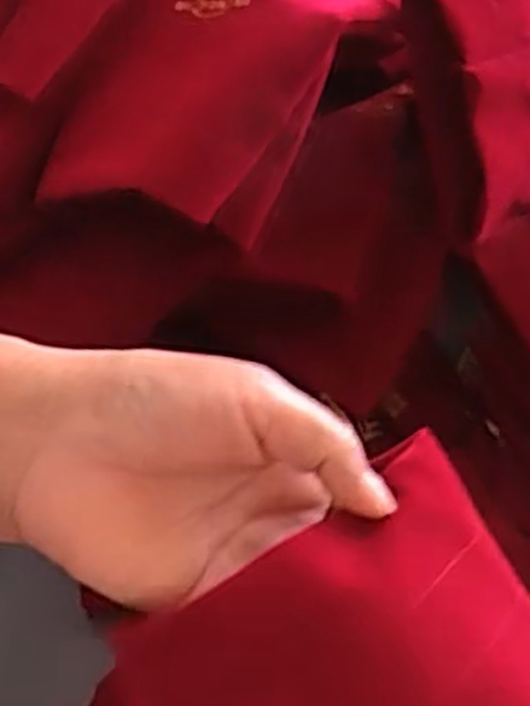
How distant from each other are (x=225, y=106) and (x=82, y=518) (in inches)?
7.19

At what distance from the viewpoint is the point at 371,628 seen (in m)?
0.269

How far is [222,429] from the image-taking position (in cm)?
27.4

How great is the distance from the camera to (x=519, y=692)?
0.930 ft

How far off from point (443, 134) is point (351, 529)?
0.770 ft

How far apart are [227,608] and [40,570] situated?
280 millimetres

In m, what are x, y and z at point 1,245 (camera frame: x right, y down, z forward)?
(-0.127, -0.053, 0.453)

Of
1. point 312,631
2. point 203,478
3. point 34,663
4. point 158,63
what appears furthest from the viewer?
point 34,663

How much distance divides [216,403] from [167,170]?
0.145m

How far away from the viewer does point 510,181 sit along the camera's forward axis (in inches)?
17.92

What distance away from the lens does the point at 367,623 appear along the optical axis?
269mm

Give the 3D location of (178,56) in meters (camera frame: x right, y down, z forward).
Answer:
(-0.039, -0.132, 0.399)

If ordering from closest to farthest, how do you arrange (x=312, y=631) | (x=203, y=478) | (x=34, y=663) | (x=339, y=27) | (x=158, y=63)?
(x=312, y=631) → (x=203, y=478) → (x=339, y=27) → (x=158, y=63) → (x=34, y=663)

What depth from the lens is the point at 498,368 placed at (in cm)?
50.4

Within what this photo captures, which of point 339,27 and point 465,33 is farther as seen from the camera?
point 465,33

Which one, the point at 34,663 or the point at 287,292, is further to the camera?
the point at 34,663

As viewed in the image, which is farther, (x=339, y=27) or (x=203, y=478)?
(x=339, y=27)

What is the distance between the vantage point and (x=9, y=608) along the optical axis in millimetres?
520

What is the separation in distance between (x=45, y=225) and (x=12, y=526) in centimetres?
19.1

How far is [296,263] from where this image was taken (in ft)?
1.418

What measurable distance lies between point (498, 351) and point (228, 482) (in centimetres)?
25.5

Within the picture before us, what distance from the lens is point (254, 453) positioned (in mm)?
279

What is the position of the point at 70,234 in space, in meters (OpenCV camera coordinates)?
(-0.091, -0.056, 0.436)
